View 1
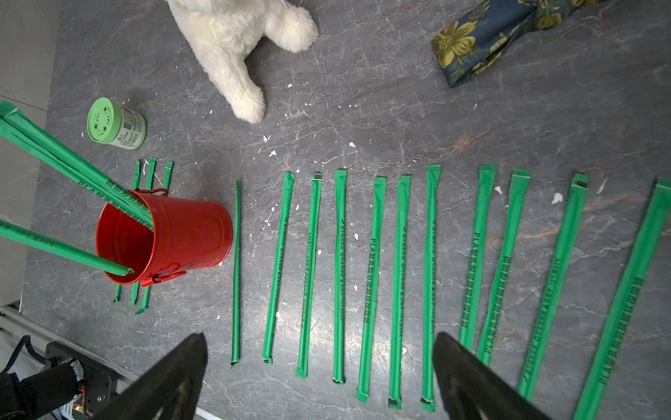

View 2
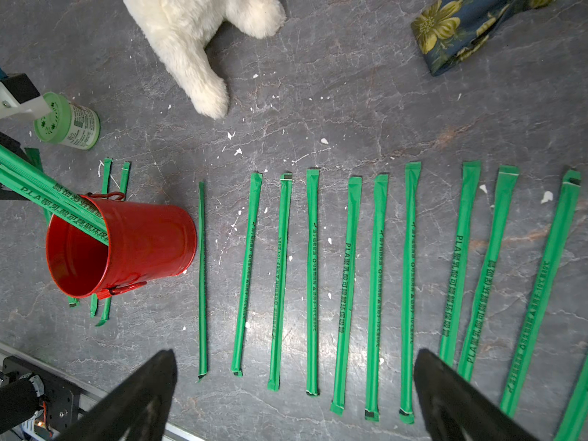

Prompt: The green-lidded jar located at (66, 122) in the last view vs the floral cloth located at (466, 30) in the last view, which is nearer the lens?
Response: The floral cloth.

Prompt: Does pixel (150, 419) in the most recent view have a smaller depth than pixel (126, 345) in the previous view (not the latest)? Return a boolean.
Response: True

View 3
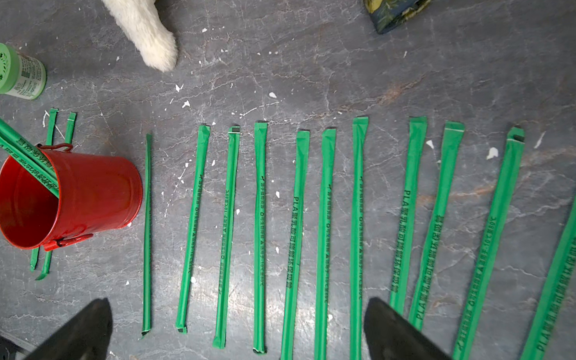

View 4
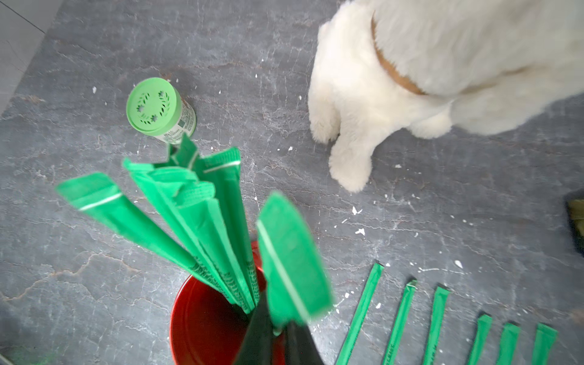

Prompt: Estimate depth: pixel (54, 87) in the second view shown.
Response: Around 444 millimetres.

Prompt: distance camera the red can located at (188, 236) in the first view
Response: Around 272 millimetres.

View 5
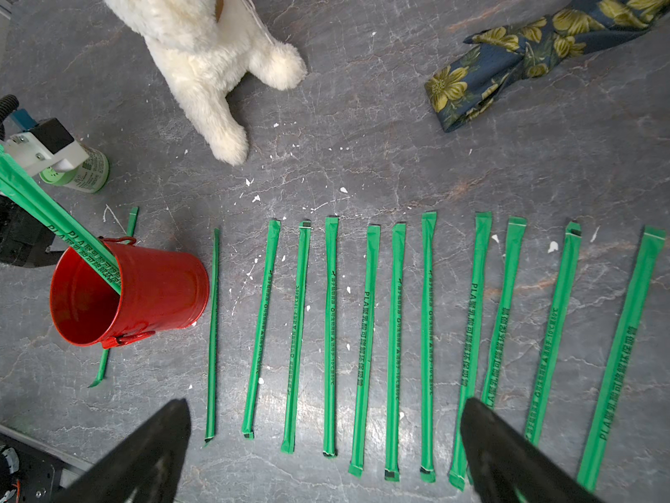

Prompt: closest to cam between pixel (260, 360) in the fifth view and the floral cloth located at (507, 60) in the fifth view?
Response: The floral cloth located at (507, 60) in the fifth view.

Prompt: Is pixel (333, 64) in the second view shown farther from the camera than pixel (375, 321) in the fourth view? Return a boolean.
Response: True

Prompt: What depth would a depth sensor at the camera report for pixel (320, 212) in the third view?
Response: Around 288 millimetres.

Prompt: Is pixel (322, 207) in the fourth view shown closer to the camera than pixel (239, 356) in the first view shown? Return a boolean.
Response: True

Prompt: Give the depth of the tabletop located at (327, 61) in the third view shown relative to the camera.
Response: Around 286 millimetres.

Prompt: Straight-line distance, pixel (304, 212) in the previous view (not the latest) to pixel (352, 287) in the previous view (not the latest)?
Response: Around 100 millimetres.

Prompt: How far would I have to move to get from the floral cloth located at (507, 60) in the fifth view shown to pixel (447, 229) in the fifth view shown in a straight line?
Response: Around 150 millimetres.

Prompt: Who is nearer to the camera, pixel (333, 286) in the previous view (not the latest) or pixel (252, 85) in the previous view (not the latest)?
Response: Pixel (333, 286) in the previous view (not the latest).

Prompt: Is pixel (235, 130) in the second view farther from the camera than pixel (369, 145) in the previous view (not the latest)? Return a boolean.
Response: True

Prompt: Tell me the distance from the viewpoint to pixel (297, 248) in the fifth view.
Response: Around 327 millimetres.

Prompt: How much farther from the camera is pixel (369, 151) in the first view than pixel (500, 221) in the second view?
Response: 64 millimetres.

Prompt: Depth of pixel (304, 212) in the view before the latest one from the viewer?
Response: Around 261 millimetres.

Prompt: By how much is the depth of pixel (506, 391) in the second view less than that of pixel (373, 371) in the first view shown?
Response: 51 millimetres.

